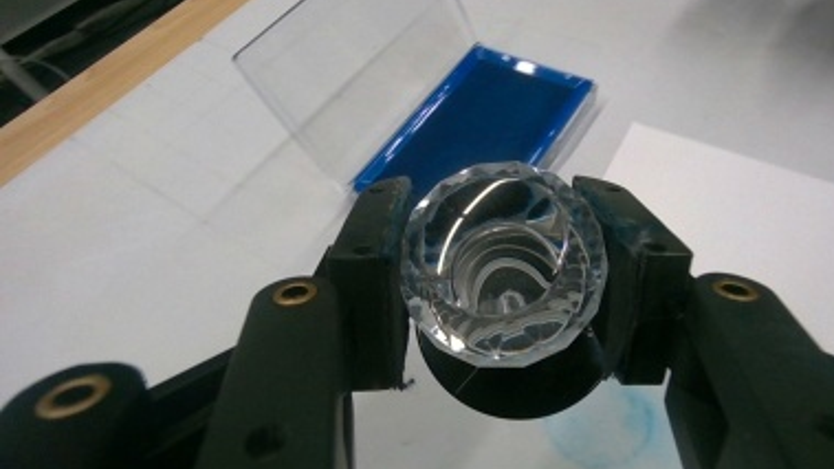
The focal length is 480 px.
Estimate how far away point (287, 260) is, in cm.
26.0
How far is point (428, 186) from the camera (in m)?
0.257
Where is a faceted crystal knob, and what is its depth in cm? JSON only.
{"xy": [502, 254], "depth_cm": 10.0}
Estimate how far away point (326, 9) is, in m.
0.236
